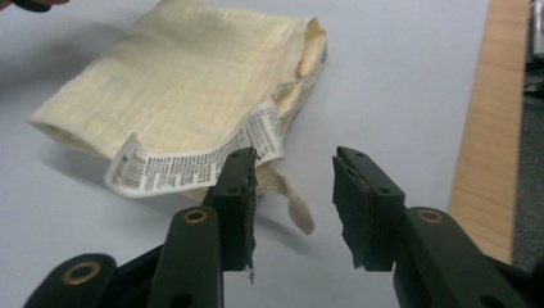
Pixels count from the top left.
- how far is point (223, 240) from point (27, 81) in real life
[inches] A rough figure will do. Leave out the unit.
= 10
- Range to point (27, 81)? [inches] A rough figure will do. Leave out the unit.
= 9
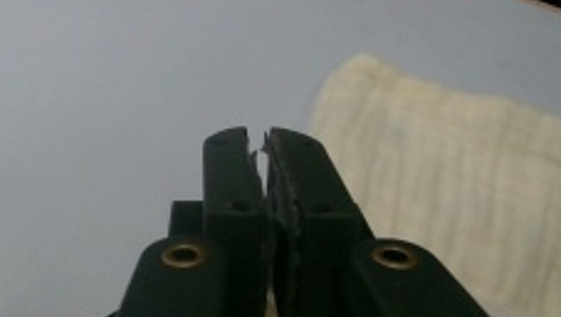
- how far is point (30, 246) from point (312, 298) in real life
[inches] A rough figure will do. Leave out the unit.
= 5
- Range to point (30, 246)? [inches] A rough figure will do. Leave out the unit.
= 7
